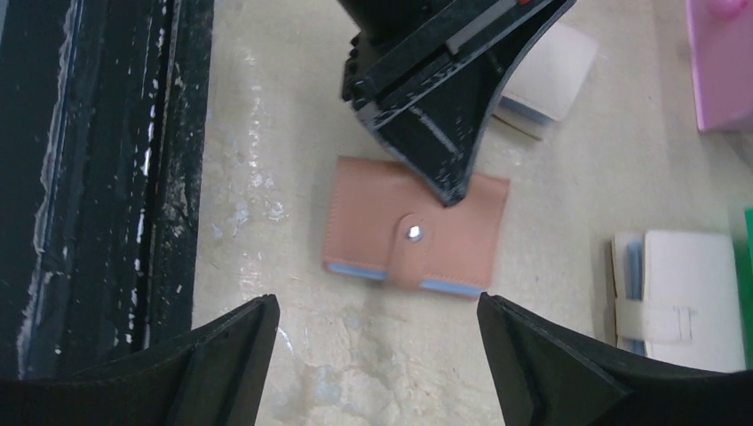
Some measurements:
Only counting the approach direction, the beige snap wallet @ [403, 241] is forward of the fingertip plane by 73 millimetres.
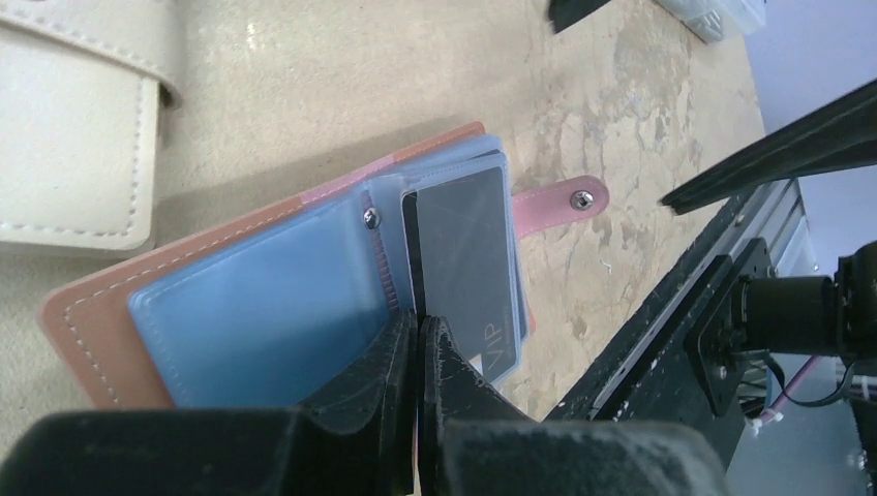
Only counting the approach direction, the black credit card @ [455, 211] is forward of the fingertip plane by 29 millimetres.
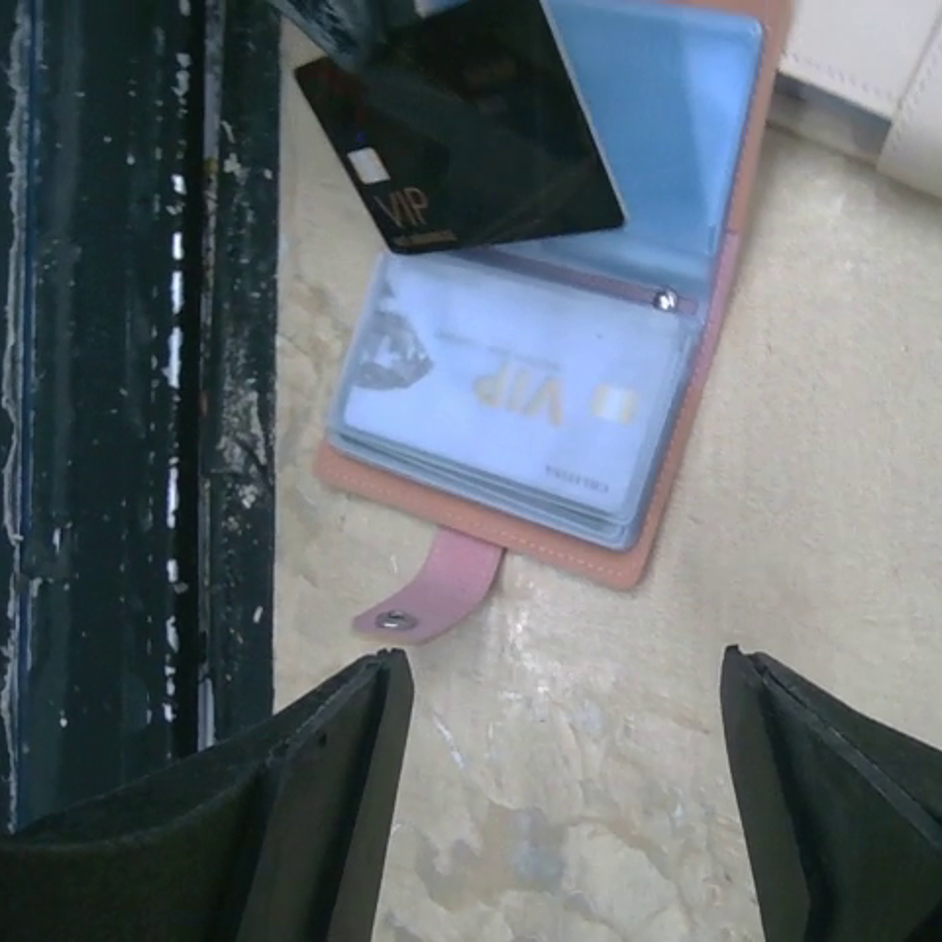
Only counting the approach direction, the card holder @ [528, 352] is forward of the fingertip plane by 110 millimetres.
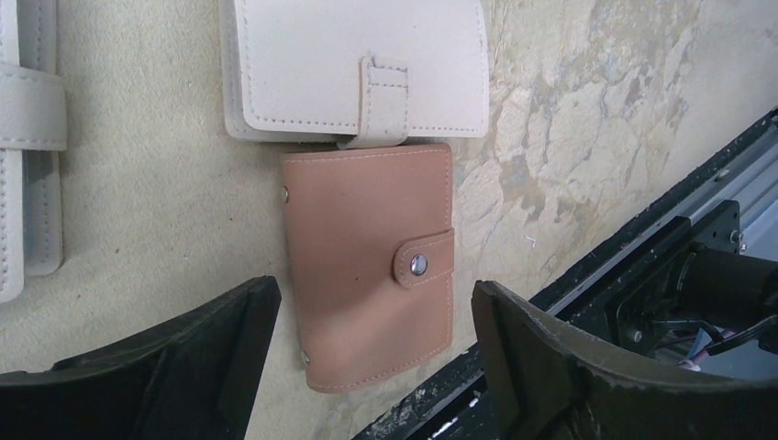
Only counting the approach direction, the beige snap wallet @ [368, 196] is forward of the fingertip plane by 35 millimetres.
